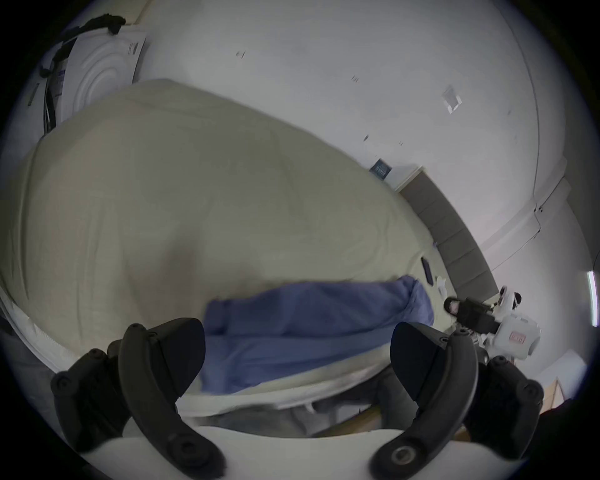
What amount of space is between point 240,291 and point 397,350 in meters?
0.206

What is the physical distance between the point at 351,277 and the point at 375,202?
472 mm

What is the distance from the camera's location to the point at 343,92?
31.70 inches

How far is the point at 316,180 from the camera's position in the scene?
52.7 centimetres

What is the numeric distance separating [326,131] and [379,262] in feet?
3.171

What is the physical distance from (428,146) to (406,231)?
102.1cm

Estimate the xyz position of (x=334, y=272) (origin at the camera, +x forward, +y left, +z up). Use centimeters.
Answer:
(34.6, -6.7, -6.3)

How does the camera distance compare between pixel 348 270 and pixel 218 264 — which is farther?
pixel 348 270

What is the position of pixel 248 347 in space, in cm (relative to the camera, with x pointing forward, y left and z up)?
(16.5, 5.6, -11.7)

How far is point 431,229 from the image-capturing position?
1.064 m

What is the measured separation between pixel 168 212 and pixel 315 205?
1.084ft

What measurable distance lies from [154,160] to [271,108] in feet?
2.874

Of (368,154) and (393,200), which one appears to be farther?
(368,154)

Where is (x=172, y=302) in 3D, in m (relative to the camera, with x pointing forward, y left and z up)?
(0.170, 0.155, -0.075)

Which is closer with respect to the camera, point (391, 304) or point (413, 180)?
point (391, 304)

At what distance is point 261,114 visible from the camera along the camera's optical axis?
69.0 cm

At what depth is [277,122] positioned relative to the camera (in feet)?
2.362

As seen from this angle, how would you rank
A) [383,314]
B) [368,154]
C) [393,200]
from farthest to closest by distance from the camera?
[368,154]
[393,200]
[383,314]

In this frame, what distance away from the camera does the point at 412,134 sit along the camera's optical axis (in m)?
1.034

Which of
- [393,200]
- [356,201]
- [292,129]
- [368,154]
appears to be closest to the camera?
[356,201]

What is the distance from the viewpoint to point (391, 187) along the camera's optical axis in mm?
1108

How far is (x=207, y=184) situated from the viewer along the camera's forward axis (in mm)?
296

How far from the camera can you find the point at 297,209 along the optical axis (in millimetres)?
394
